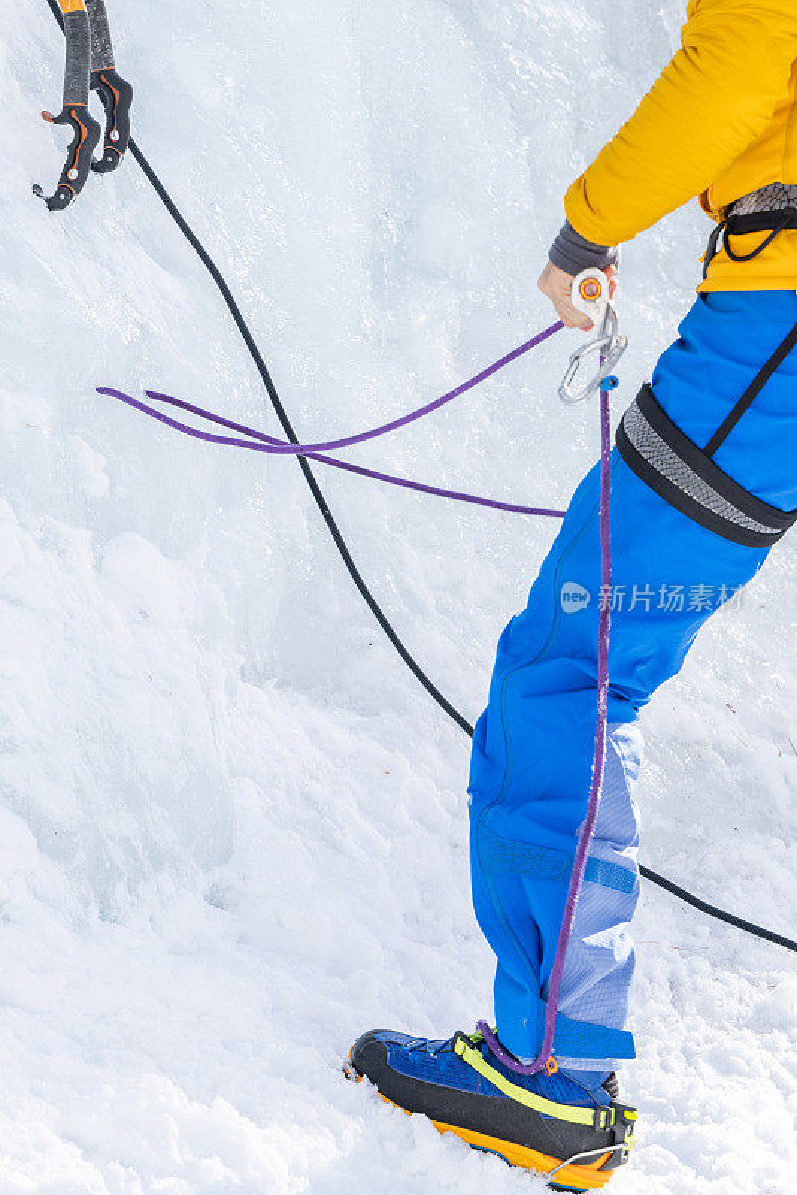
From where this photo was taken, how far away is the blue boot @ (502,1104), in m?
Approximately 1.722 m
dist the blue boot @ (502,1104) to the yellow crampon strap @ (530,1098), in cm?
Approximately 3.4 cm
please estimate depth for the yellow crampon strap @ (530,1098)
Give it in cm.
Approximately 170.6 cm
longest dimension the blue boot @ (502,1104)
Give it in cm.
Approximately 30.0 cm
